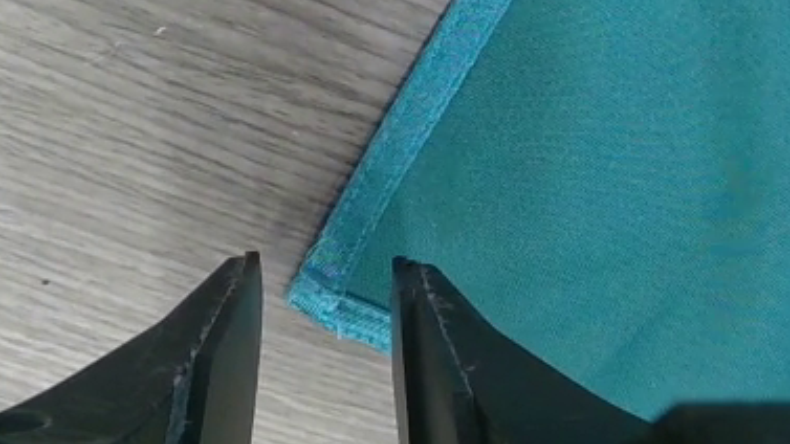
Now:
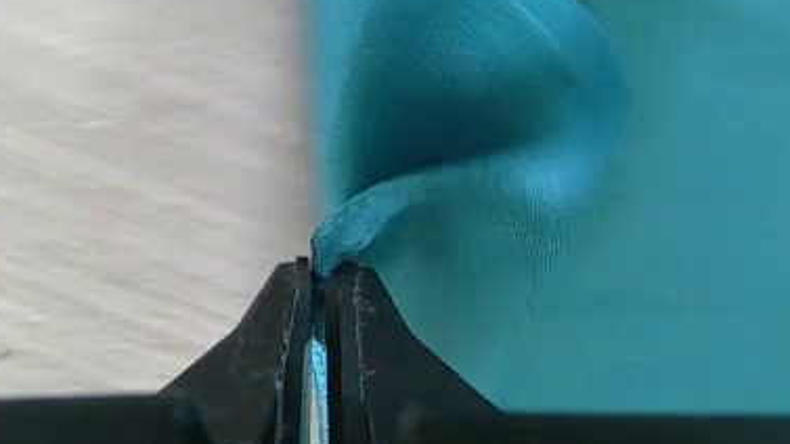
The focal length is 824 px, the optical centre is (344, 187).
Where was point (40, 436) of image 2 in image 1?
on the gripper
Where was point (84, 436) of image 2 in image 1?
on the gripper
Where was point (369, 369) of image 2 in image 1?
on the gripper
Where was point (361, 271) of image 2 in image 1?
on the gripper
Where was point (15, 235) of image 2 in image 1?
out of view
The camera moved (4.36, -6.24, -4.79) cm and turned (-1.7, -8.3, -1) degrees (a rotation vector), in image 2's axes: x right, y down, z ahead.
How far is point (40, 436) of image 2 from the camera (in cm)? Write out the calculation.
In image 1: it moves with the camera, so can't triangulate
Depth: about 3.4 cm
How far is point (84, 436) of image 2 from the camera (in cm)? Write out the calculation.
In image 1: it moves with the camera, so can't triangulate
Depth: about 3.7 cm
